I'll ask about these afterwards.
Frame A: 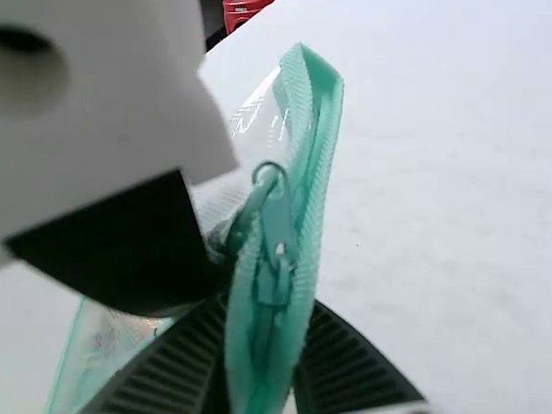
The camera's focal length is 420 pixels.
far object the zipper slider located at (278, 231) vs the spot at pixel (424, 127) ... The spot at pixel (424, 127).
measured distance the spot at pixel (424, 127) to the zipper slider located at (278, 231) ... 9.2 inches.
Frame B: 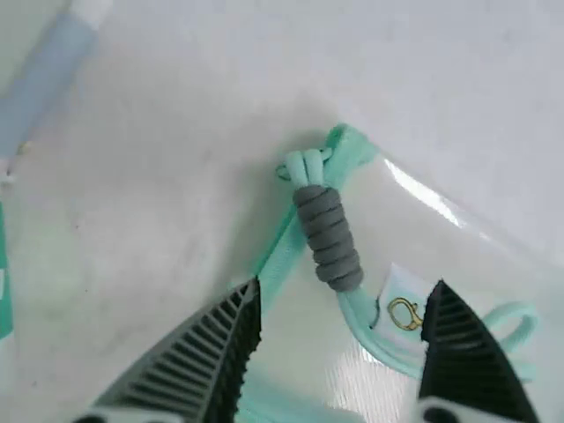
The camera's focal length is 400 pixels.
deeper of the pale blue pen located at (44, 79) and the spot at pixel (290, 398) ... The spot at pixel (290, 398).
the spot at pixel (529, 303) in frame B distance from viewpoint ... 8.3 inches.
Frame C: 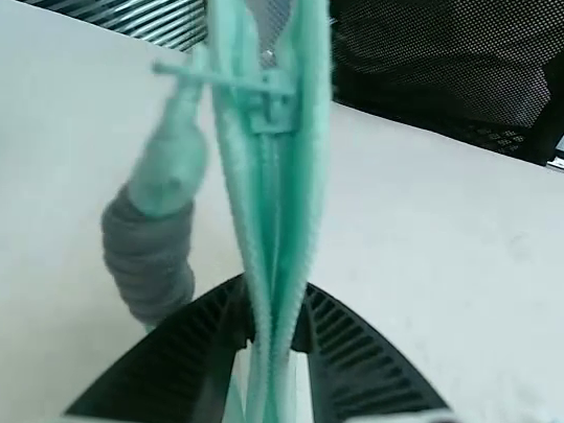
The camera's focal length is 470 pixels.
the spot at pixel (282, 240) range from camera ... 4.4 inches.
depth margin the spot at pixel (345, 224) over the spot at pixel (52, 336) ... 3.4 inches.
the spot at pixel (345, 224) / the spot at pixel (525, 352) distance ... 5.7 inches.
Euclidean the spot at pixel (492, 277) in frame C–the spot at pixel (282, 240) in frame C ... 10.6 inches.
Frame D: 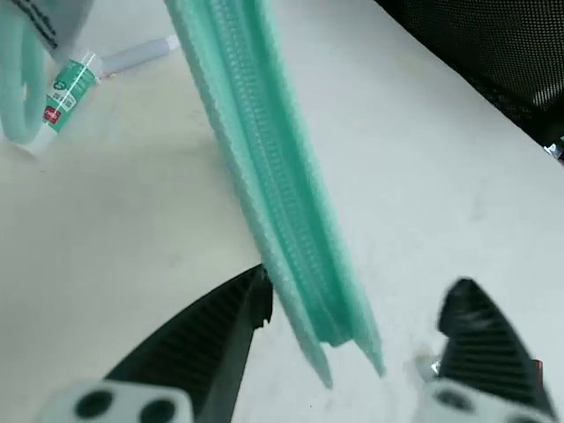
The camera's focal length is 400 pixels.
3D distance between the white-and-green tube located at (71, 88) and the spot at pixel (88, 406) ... 10.4 inches.
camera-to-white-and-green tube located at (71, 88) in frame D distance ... 10.9 inches.
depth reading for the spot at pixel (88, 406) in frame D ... 2.9 inches.
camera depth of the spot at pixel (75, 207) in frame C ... 13.3 inches.
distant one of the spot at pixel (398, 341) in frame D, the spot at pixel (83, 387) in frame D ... The spot at pixel (398, 341) in frame D.
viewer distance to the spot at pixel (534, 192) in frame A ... 9.1 inches.
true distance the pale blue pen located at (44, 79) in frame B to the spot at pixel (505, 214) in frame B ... 8.8 inches.
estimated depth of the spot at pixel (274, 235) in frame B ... 7.2 inches.
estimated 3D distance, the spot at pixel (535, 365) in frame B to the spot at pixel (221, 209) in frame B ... 7.5 inches.
